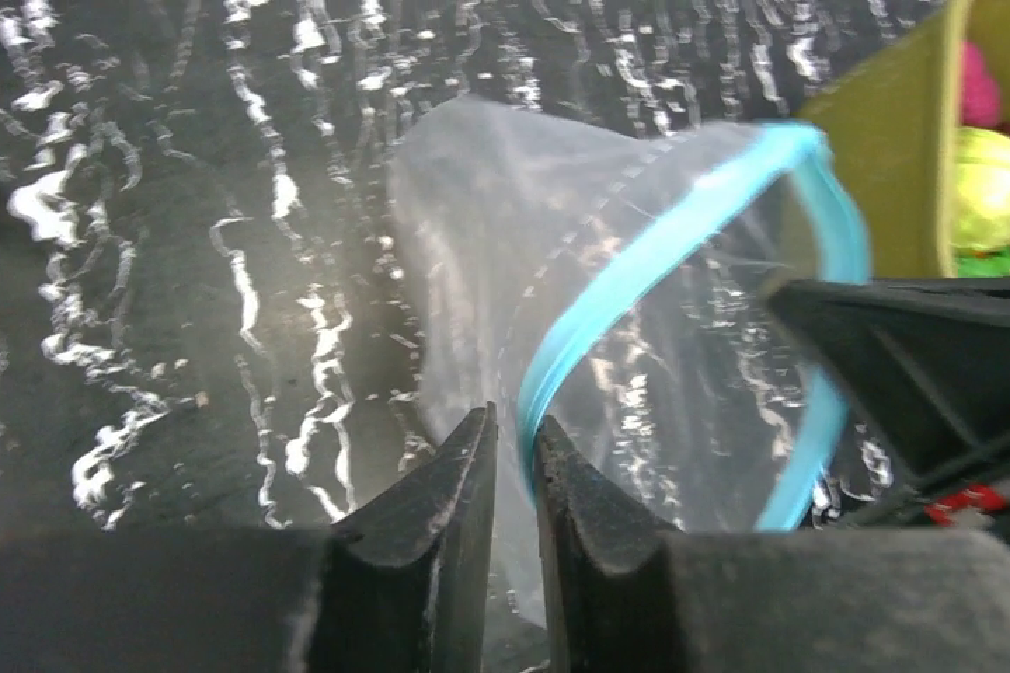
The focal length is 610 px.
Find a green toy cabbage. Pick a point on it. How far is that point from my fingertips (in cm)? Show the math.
Where the fingertips would meet: at (512, 419), depth ≈ 14.9 cm
Green toy cabbage: at (1005, 174), depth ≈ 44.5 cm
Forward = object depth − fingertip depth = 44.5 − 14.9 = 29.6 cm
Right of the fingertips ≈ 36.2 cm
Down from the fingertips ≈ -14.4 cm
Distance = √(forward² + right² + down²) = √(29.6² + 36.2² + (-14.4)²) = 48.9 cm
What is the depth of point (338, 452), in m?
0.377
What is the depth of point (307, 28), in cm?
39.2
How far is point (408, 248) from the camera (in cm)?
40.5
